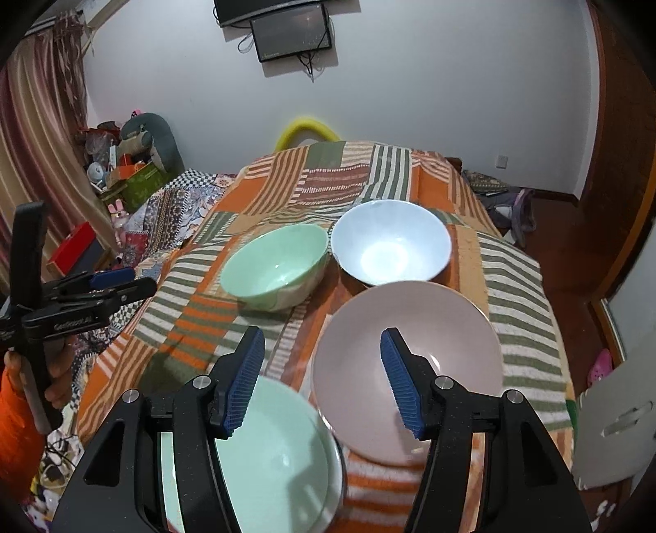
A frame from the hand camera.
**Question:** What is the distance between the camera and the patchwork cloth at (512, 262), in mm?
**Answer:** Approx. 284 millimeters.

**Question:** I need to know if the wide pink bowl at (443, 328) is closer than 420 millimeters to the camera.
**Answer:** Yes.

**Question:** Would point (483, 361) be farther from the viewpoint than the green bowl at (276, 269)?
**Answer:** No.

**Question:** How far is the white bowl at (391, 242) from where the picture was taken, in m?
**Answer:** Approx. 0.341 meters.

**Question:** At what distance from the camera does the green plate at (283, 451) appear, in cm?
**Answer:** Approx. 18.4 centimeters.

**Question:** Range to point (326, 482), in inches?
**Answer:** Approx. 5.9 inches.

